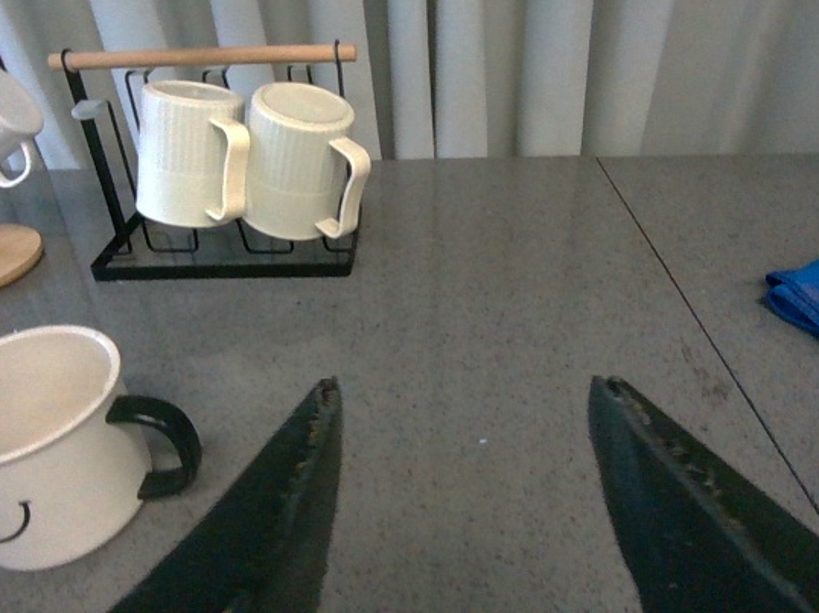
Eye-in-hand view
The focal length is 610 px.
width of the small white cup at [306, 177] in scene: 4 inches
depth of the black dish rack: 23 inches
